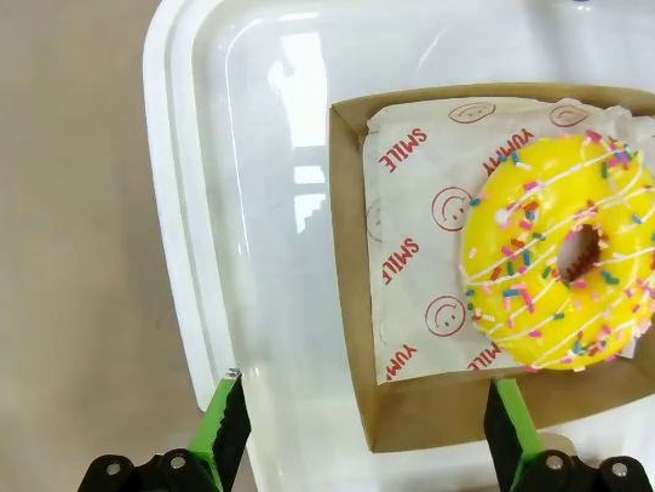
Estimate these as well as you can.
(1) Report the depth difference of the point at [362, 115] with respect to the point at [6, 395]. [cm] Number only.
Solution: -5.8
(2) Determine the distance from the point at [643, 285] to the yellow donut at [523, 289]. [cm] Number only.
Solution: 5.3
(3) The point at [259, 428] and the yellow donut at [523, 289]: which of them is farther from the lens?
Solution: point at [259, 428]
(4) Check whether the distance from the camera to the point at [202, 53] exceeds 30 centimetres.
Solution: no
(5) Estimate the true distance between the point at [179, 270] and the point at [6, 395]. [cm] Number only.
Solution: 17.0
